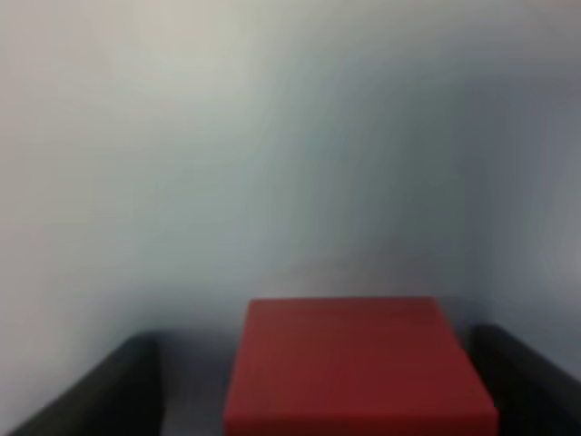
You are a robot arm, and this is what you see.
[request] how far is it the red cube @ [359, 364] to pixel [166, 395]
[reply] About 4.8 cm
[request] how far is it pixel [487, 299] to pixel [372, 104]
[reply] About 4.8 cm
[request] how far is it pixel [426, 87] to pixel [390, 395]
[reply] About 5.7 cm
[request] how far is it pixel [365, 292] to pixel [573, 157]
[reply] About 4.9 cm
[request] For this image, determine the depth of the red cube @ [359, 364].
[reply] About 9.5 cm
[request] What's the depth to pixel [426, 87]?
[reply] About 10.5 cm
